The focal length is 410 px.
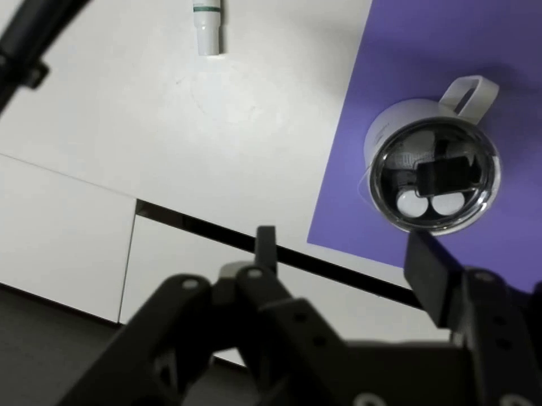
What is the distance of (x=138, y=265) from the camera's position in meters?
0.474

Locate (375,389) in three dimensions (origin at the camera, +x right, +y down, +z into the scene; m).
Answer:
(0.018, 0.033, 0.073)

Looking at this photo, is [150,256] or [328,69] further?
[150,256]

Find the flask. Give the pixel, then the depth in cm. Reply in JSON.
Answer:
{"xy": [433, 164], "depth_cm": 28.0}

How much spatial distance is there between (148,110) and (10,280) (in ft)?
0.985

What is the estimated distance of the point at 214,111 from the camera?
0.392m

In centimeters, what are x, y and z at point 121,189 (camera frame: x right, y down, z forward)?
(-16.0, -1.4, 44.1)

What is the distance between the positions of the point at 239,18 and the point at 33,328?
1.418ft

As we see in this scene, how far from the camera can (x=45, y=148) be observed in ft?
1.433

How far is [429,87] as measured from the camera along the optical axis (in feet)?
1.153

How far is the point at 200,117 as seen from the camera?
1.299 ft

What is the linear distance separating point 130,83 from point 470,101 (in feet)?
0.969

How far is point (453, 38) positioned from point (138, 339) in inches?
13.48

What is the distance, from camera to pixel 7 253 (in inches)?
19.68

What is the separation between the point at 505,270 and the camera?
1.317 feet

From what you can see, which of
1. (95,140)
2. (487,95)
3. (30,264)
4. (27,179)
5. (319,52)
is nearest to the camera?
(487,95)

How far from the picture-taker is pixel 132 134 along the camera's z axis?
415 mm

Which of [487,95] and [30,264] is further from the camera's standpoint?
[30,264]
